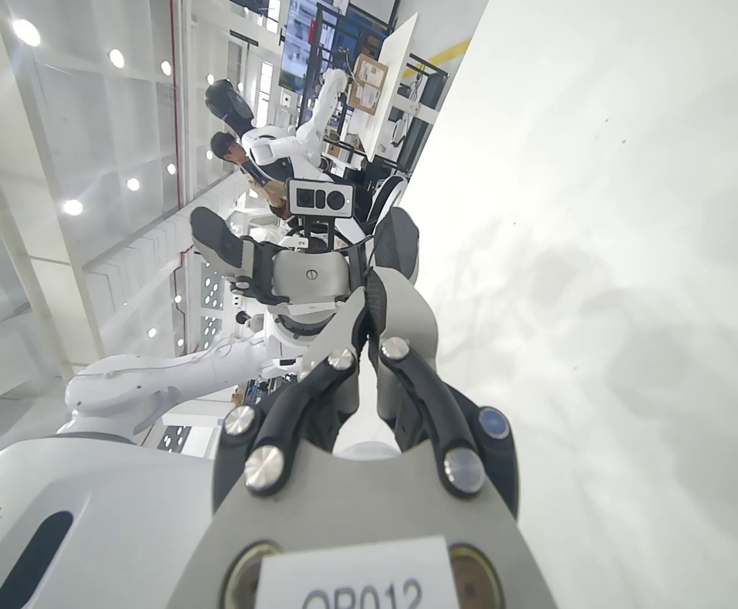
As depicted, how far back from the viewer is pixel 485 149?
32.4cm

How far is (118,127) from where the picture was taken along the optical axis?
3541 millimetres

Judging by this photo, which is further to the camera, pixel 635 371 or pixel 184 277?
pixel 184 277

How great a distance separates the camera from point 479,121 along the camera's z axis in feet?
1.148

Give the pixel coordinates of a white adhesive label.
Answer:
(357, 577)

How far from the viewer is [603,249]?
178mm

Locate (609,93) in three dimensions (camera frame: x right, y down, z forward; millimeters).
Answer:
(176, -148, 195)

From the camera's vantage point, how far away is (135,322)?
4.375 metres

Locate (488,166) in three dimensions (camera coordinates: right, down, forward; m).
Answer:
(0.137, -0.149, 0.313)

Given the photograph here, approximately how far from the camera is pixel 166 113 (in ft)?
13.684

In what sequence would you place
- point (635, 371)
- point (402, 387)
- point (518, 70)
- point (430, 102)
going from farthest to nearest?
point (430, 102), point (518, 70), point (635, 371), point (402, 387)

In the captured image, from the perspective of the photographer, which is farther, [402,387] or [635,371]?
[635,371]

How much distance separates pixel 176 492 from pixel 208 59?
6.532 m

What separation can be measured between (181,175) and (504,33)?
19.446ft

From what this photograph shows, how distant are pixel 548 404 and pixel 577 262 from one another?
0.106 metres

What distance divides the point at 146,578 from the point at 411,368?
1.329ft

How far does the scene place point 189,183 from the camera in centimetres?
481.3

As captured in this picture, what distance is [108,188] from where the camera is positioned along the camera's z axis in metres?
3.639
